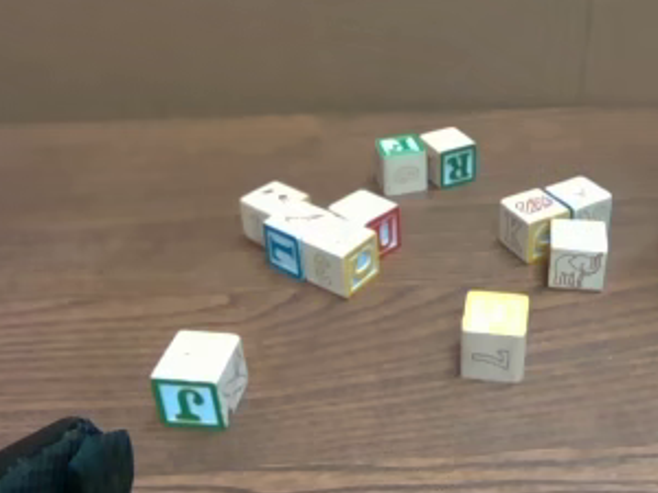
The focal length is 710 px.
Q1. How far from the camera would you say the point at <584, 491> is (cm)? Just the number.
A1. 27.7

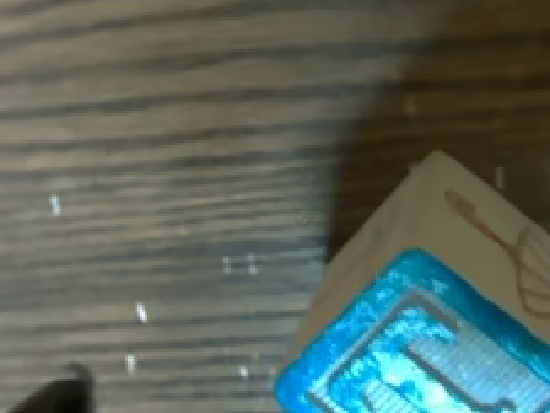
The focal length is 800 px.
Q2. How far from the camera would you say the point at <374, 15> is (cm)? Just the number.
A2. 11.0

